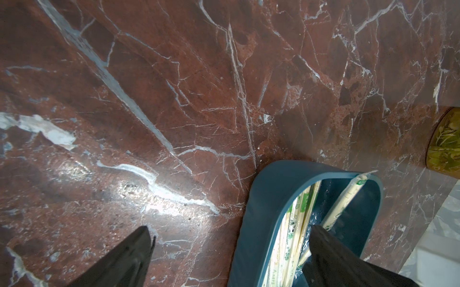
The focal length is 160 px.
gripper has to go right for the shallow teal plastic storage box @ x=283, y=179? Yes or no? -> yes
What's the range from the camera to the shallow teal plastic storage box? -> approx. 155 mm
